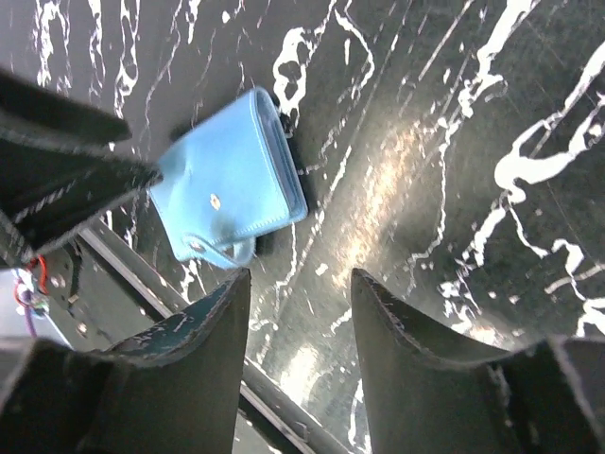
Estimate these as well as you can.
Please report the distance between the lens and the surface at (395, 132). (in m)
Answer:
0.175
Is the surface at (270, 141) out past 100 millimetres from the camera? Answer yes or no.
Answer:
yes
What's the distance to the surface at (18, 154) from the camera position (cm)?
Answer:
16.8
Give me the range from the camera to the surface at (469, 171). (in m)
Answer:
0.159
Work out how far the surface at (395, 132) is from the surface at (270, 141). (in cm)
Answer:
6.6
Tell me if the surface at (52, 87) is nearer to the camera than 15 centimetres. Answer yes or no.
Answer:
no
